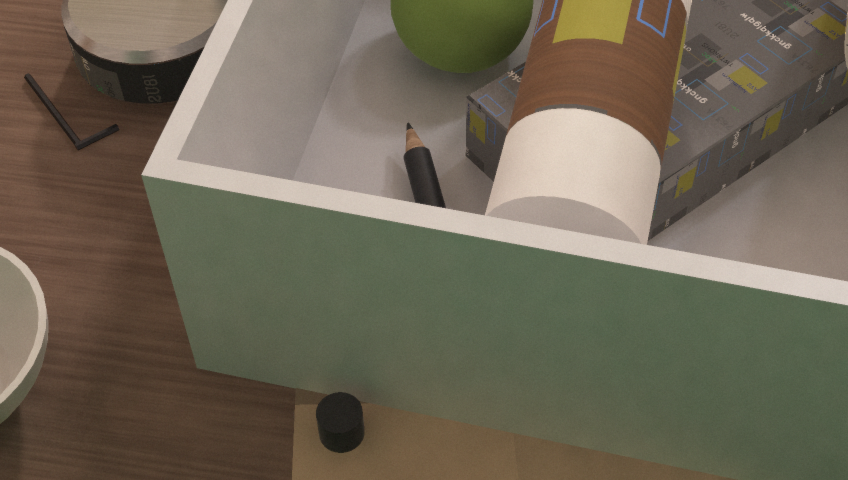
The cap at pixel (340, 422) and the hex key at pixel (62, 121): which one is nearer to the camera?
=> cap
Report the depth value at the spot at pixel (838, 477). Measure in centimeters. Leave out the unit.
=> 47.3
Estimate how far from the lens the spot at pixel (191, 100) is. Measure in centimeters. Leave out the unit.
=> 45.2
distance camera the spot at pixel (439, 287)
Measure in centimeters. Leave out the unit.
=> 44.0
Say which is nearer to the lens: the spot at pixel (478, 429) or the spot at pixel (551, 304).
=> spot at pixel (551, 304)
Looking at this photo, what's the depth of the spot at pixel (570, 447) in centimeters? Leave out the unit.
=> 50.1
How far away does the spot at pixel (495, 365) sit from the point where this was shot in centimeters? Leave out the unit.
=> 47.0
